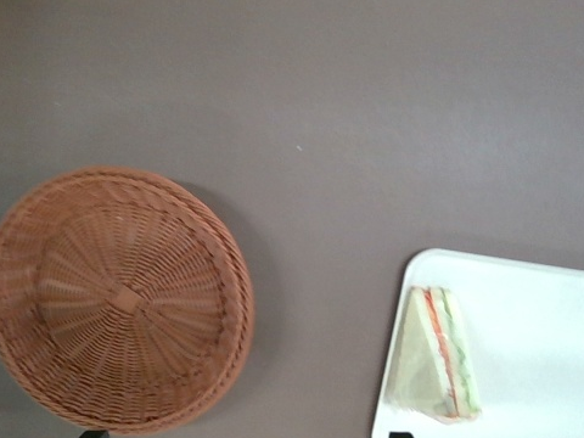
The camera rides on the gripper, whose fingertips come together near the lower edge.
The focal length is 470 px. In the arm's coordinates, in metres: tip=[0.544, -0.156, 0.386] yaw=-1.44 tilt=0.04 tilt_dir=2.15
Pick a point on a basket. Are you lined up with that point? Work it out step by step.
Basket: at (118, 304)
Where the gripper would land: (286, 271)
Offset right in the picture ≈ -0.191 m
Offset up in the picture ≈ -0.036 m
Picture right, in the arm's axes = (cos(yaw), sin(yaw)) = (cos(-1.44), sin(-1.44)) = (0.130, -0.991)
Picture up, in the arm's axes = (-sin(yaw), cos(yaw)) = (0.991, 0.130)
Move = offset right × picture right + offset up × picture up = -0.191 × (0.130, -0.991) + (-0.036) × (0.991, 0.130) = (-0.061, 0.185) m
Target = tip + move = (0.544, -0.156) + (-0.061, 0.185) = (0.483, 0.029) m
Distance to move = √((-0.061)² + 0.185²) = 0.195 m
Lined up (within 0.02 m)? 0.195 ≥ 0.02, so no
